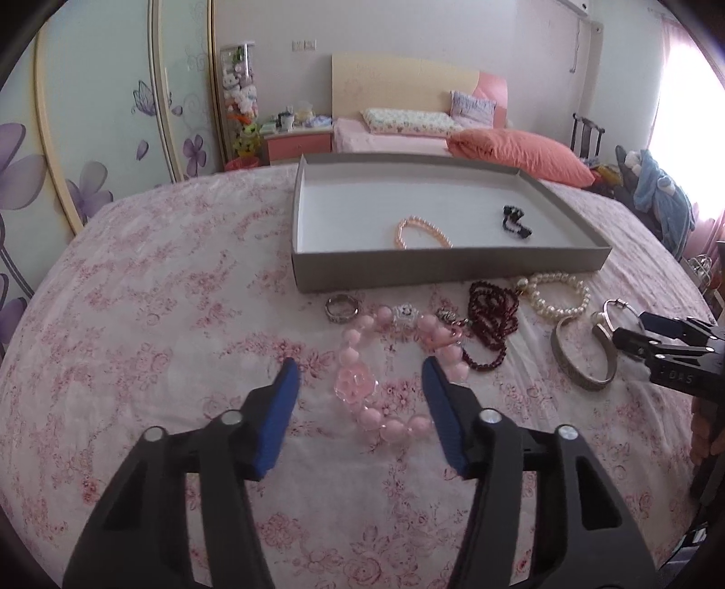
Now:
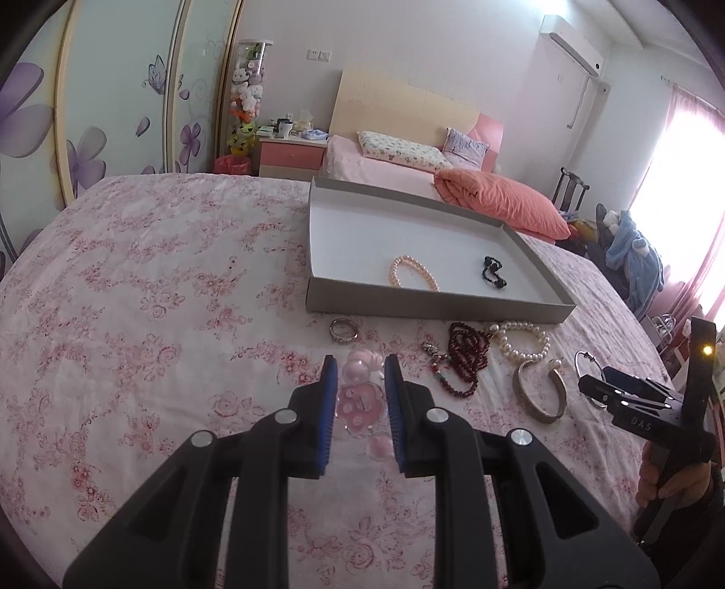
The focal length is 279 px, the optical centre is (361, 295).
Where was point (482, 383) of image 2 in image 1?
[513, 349]
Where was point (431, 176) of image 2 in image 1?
[443, 141]
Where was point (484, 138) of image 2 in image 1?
[490, 95]
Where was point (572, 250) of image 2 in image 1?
[599, 194]
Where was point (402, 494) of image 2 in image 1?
[416, 498]
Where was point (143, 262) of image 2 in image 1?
[139, 274]
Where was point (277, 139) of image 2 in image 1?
[281, 134]
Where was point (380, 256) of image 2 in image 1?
[383, 222]
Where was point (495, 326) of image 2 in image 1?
[523, 281]
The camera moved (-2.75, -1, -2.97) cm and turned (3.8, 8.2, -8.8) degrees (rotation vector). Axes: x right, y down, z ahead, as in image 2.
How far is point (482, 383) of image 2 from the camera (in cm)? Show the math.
Match in image 1: (513, 349)
Lens distortion: too large to triangulate
Depth by eye ~ 20.3 cm
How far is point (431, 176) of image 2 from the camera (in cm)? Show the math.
Match in image 1: (443, 141)
Lens distortion: too large to triangulate
Depth by eye ~ 169.5 cm
